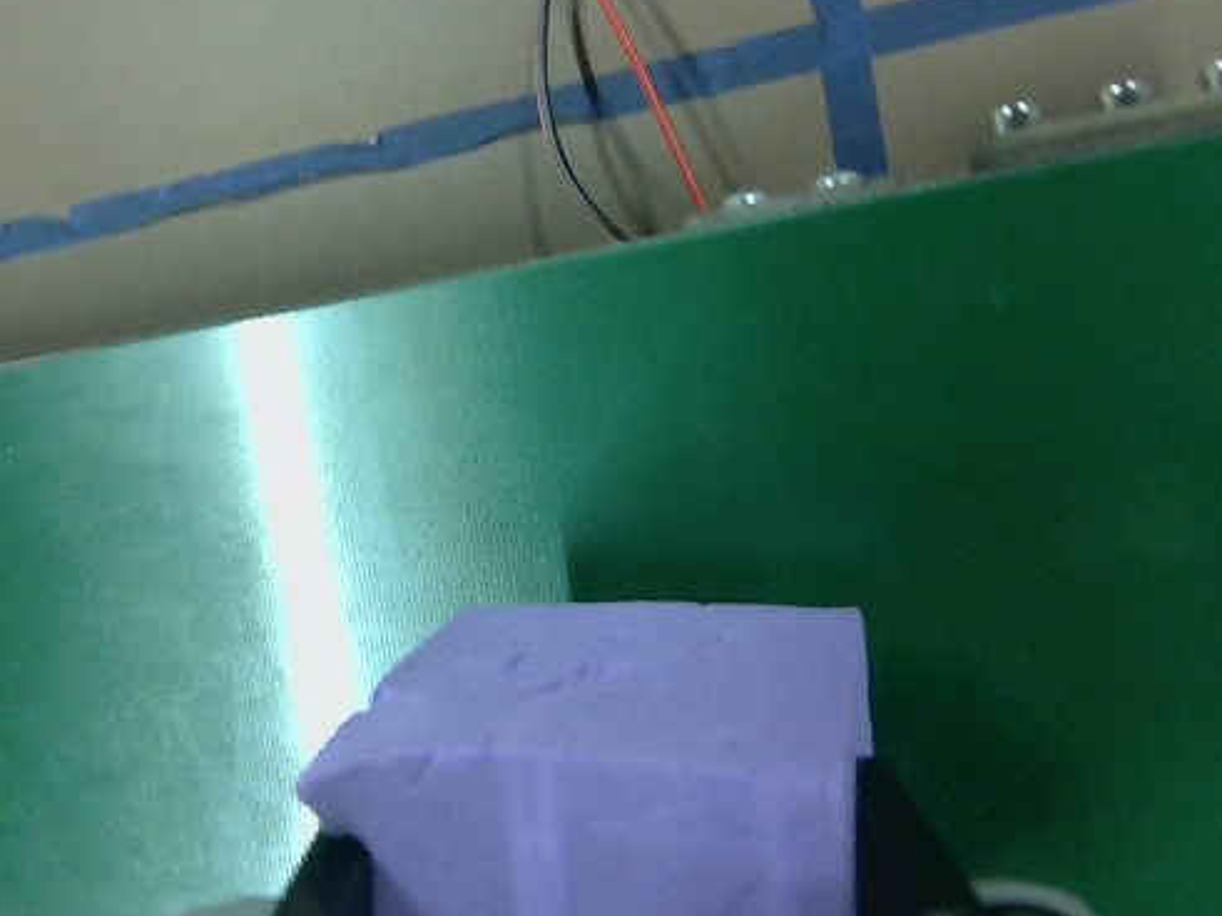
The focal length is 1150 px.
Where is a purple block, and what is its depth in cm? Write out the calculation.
Location: (598, 800)
Opposite edges: (309, 801), (852, 801)
Size in pixels = 852 − 309 = 543 px
Physical size ≈ 6.3 cm
Depth = focal length × physical size / size in pixels = 1150 × 6.3 / 543 = 13.3 cm
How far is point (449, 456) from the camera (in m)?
0.194
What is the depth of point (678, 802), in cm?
13.3
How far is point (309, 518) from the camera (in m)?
0.204
